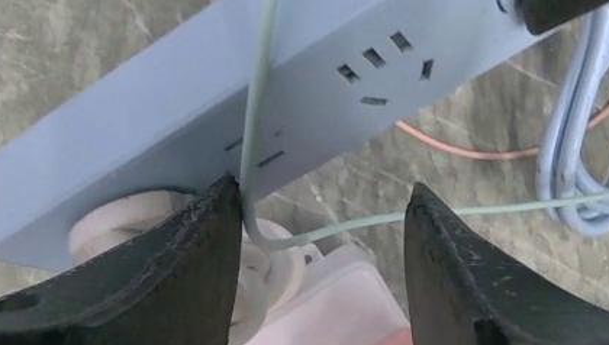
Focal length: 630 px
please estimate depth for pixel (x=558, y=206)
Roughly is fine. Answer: 27 cm.
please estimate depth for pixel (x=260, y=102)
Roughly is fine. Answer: 13 cm.
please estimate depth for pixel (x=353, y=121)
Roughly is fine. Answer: 14 cm.
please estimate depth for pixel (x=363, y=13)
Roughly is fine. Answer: 11 cm.
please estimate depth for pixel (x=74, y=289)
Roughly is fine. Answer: 9 cm.
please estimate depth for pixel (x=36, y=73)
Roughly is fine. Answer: 28 cm.
